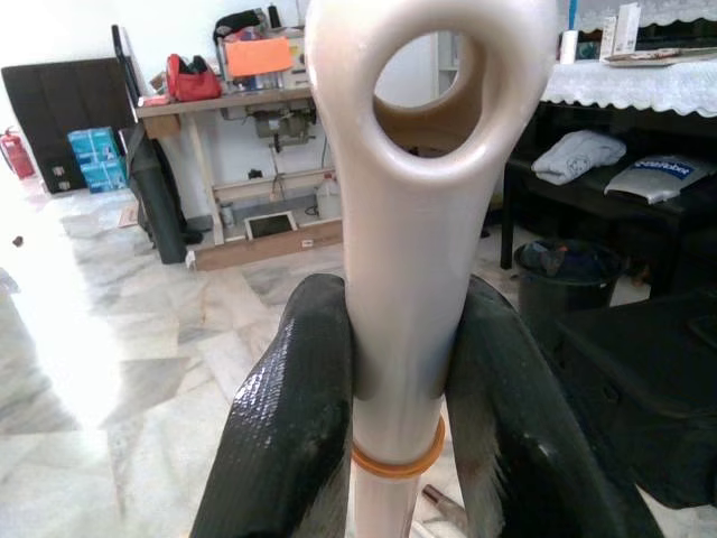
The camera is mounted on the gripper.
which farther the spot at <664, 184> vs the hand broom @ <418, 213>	spot at <664, 184>
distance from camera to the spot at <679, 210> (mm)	1019
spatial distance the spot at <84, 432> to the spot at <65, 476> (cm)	13
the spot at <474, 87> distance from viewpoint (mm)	63
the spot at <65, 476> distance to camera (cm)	103
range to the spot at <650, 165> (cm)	115
